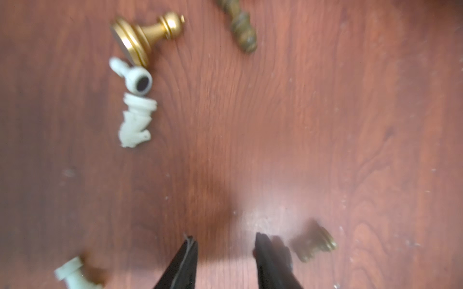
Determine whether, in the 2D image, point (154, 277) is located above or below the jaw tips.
Below

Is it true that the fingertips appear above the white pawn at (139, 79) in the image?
No

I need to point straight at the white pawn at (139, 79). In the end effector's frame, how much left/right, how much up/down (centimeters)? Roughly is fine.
Left by 5 cm / up by 8 cm

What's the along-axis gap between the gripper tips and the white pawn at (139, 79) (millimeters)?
41 mm

